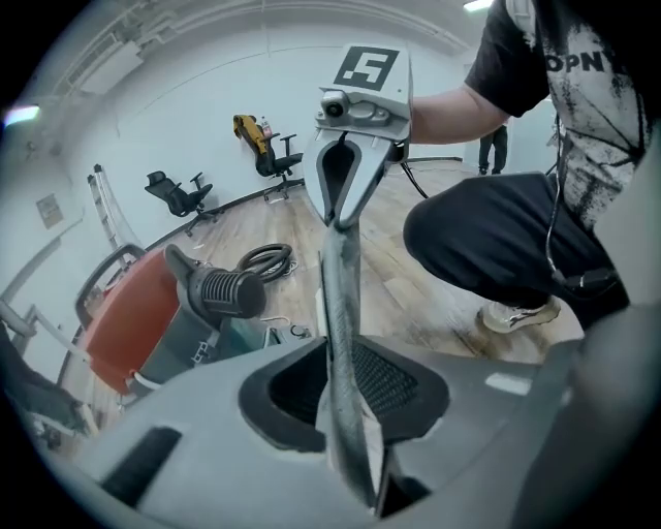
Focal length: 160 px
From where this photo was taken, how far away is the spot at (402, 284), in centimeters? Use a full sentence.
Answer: The spot at (402, 284) appears at a camera distance of 58.5 cm.
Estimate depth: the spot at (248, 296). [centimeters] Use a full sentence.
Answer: In camera coordinates, the spot at (248, 296) has a depth of 15.4 cm.
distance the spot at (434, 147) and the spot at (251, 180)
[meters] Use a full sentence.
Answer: The direct distance between the spot at (434, 147) and the spot at (251, 180) works out to 3.787 m.
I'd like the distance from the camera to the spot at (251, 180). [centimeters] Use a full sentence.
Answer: The spot at (251, 180) has a depth from the camera of 215.5 cm.
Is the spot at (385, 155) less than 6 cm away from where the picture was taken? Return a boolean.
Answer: False
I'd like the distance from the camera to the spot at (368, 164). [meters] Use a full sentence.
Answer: Along the camera's viewing axis, the spot at (368, 164) is 0.142 m out.
